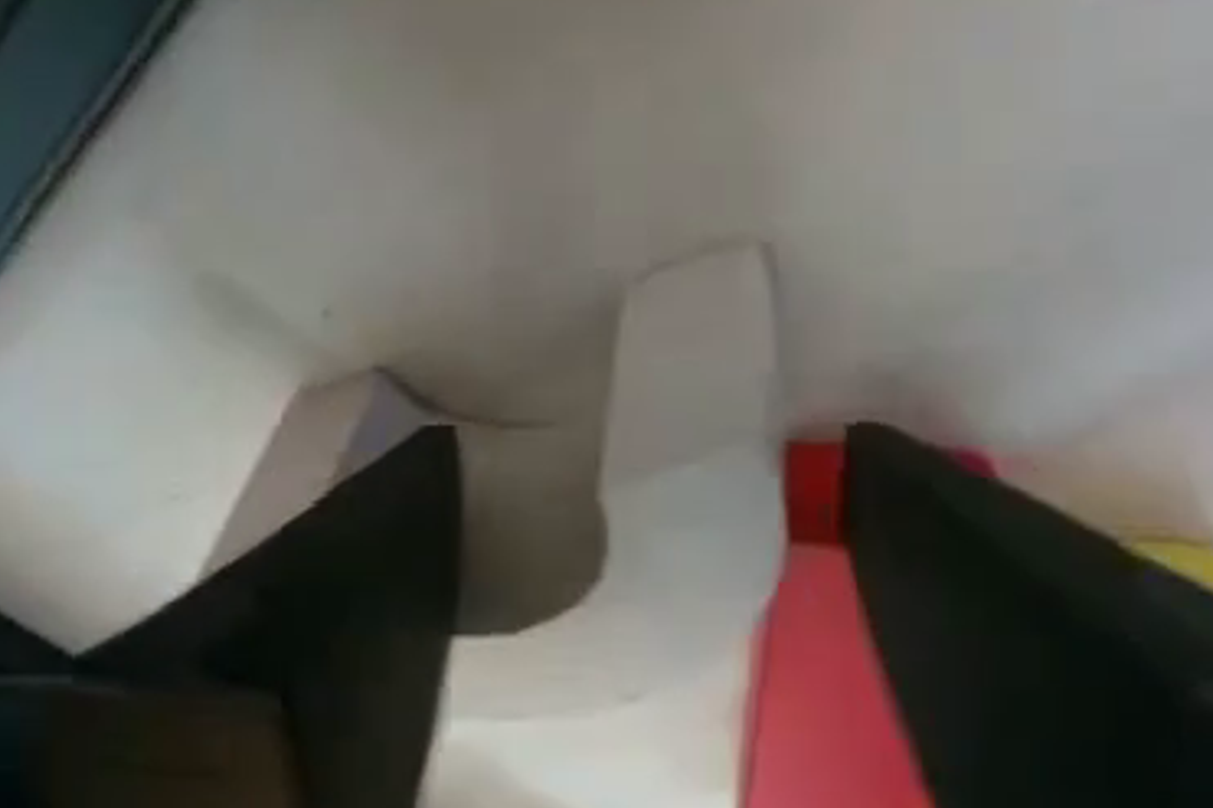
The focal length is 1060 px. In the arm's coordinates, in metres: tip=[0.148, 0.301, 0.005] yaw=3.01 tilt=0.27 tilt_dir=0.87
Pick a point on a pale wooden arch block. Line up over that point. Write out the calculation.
Pale wooden arch block: pixel (662, 495)
Where the gripper would land: (651, 476)
Gap right in the image ≈ 0.001 m
Gap up in the image ≈ 0.014 m
Image right, in the arm's axes = (cos(yaw), sin(yaw)) = (cos(3.01), sin(3.01)) = (-0.991, 0.131)
Image up, in the arm's axes = (-sin(yaw), cos(yaw)) = (-0.131, -0.991)
Move = gap right * image right + gap up * image up = 0.001 * (-0.991, 0.131) + 0.014 * (-0.131, -0.991) = (-0.003, -0.014) m
New position = tip + move = (0.148, 0.301) + (-0.003, -0.014) = (0.145, 0.287) m
Length of the move = sqrt((-0.003)^2 + (-0.014)^2) = 0.014 m
Already lined up (within 0.02 m)? 0.014 < 0.02, so yes
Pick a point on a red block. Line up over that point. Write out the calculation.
Red block: pixel (825, 672)
Where the gripper would land: (651, 476)
Gap right in the image ≈ 0.021 m
Gap up in the image ≈ -0.029 m
Image right, in the arm's axes = (cos(yaw), sin(yaw)) = (cos(3.01), sin(3.01)) = (-0.991, 0.131)
Image up, in the arm's axes = (-sin(yaw), cos(yaw)) = (-0.131, -0.991)
Move = gap right * image right + gap up * image up = 0.021 * (-0.991, 0.131) + (-0.029) * (-0.131, -0.991) = (-0.017, 0.031) m
New position = tip + move = (0.148, 0.301) + (-0.017, 0.031) = (0.131, 0.332) m
Length of the move = sqrt((-0.017)^2 + 0.031^2) = 0.035 m
Already lined up (within 0.02 m)? 0.035 >= 0.02, so no
